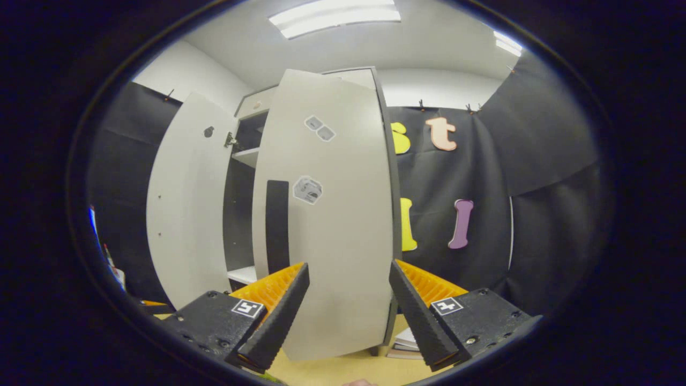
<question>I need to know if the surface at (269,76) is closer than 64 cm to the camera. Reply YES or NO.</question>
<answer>NO</answer>
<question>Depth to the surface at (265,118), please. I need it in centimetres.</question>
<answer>50.3 cm</answer>
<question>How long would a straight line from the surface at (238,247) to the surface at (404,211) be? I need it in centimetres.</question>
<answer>73.3 cm</answer>
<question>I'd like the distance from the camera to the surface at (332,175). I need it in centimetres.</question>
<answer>32.6 cm</answer>
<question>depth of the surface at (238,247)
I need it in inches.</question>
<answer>19.7 in</answer>
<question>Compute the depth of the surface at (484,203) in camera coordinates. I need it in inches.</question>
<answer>27.1 in</answer>
